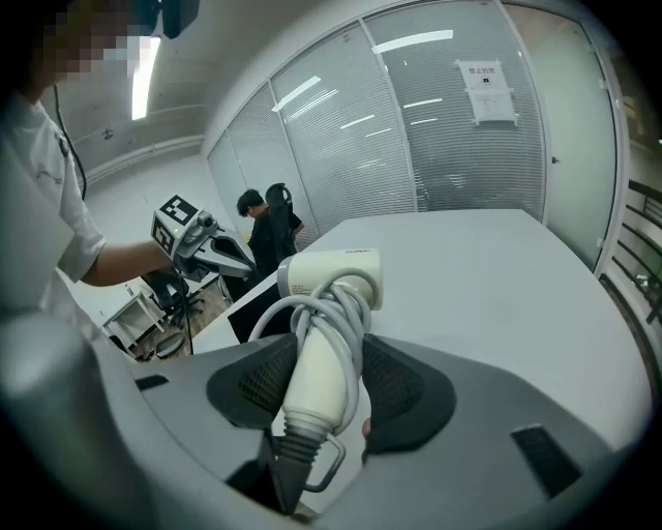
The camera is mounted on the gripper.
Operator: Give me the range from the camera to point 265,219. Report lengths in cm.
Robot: 114.7
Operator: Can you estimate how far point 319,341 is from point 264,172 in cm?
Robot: 210.3
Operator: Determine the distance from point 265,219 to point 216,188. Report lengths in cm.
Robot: 229.3
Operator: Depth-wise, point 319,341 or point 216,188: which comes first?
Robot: point 319,341
